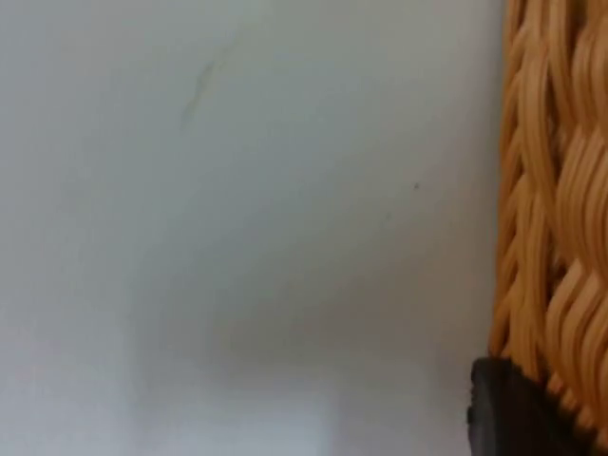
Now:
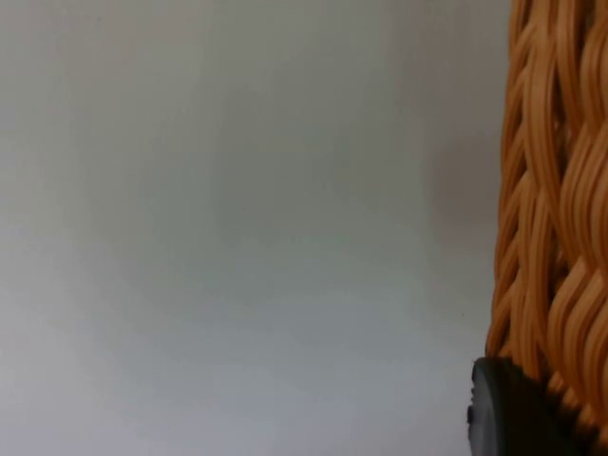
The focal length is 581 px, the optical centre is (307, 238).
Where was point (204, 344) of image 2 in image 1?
out of view
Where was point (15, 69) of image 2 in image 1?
out of view
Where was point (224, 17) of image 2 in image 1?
out of view
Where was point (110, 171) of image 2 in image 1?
out of view
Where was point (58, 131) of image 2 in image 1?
out of view
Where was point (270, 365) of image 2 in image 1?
out of view
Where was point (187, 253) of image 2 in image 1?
out of view
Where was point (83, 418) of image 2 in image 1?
out of view
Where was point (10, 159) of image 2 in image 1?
out of view
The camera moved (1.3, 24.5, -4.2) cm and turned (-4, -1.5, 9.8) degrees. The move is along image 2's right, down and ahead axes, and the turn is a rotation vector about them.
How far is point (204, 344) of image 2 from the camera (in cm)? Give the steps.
Match in image 1: out of view, so can't triangulate
Depth ≈ 22.3 cm
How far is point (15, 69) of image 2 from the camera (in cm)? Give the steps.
Match in image 1: out of view, so can't triangulate
Depth ≈ 18.1 cm
